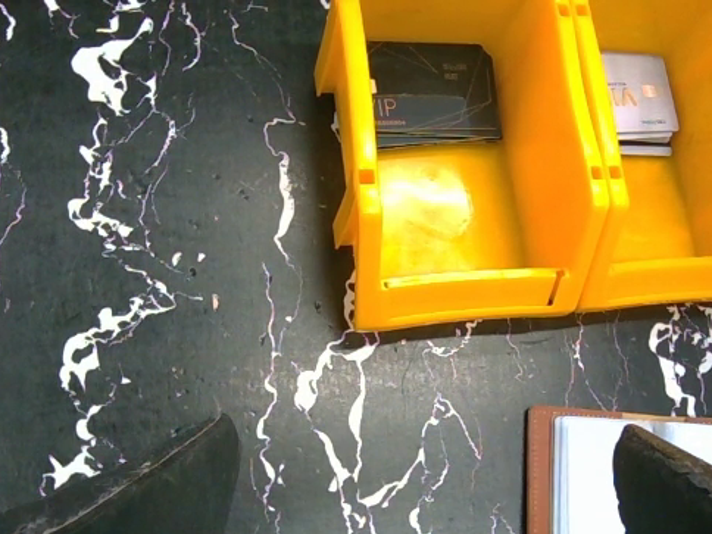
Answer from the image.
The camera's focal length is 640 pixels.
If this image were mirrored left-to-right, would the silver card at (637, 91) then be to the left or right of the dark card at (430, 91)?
Left
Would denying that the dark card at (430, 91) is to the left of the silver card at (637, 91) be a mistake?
Yes
